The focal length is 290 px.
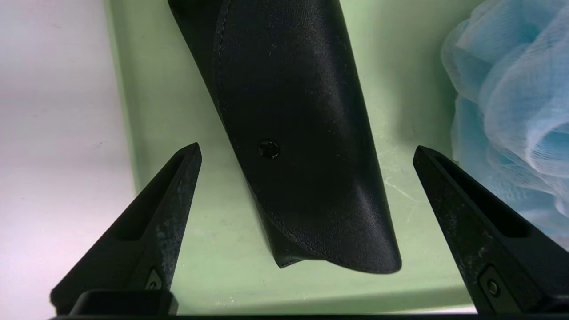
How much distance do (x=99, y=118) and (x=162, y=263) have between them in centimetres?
11.1

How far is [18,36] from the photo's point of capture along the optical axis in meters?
0.14

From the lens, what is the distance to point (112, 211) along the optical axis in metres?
0.17

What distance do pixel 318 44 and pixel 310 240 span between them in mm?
95

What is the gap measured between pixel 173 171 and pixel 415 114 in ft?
0.46

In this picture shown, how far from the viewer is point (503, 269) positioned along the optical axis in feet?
0.23

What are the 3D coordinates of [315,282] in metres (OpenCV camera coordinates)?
(0.022, 0.082, 0.196)

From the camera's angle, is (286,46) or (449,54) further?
(449,54)

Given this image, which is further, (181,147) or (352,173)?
(181,147)

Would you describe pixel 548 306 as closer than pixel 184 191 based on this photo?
Yes

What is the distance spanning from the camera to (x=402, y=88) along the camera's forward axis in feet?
0.54

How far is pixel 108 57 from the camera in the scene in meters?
0.15

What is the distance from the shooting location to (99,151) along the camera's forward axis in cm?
15.9

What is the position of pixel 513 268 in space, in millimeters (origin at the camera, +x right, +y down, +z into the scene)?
(54, 25, 67)

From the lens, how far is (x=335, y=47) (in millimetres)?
120

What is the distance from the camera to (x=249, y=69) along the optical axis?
0.12 m

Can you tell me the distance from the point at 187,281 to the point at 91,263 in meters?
0.13
